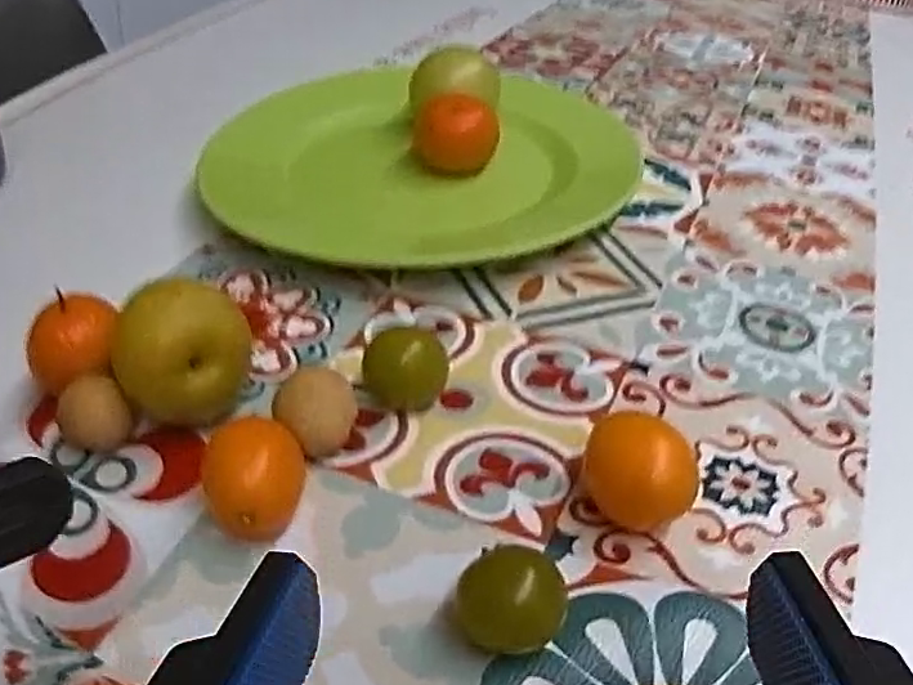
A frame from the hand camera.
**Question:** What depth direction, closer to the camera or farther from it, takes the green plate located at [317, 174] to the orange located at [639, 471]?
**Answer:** closer

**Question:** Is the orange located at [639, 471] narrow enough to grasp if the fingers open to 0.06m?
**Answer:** yes

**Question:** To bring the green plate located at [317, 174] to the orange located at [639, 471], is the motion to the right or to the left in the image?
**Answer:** right

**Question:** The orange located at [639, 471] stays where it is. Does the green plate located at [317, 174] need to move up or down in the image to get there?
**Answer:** down

